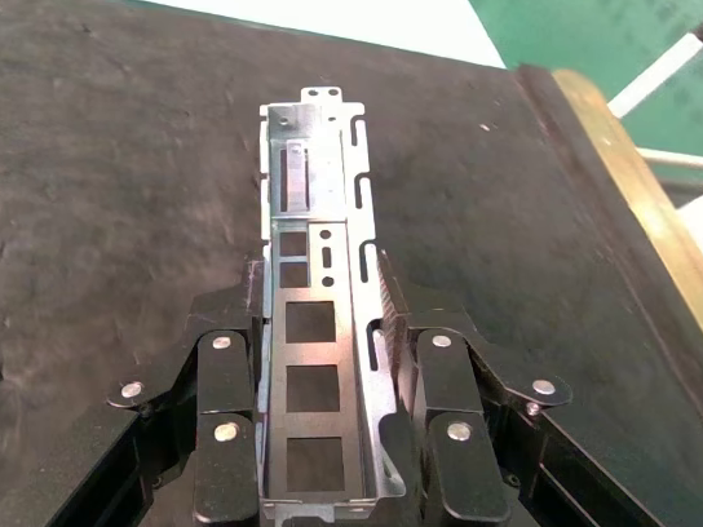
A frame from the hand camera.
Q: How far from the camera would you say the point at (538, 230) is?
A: 29.3 centimeters, roughly.
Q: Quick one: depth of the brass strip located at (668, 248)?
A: It's about 32.7 centimeters away.
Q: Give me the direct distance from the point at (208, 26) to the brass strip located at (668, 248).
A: It's about 26.7 centimeters.
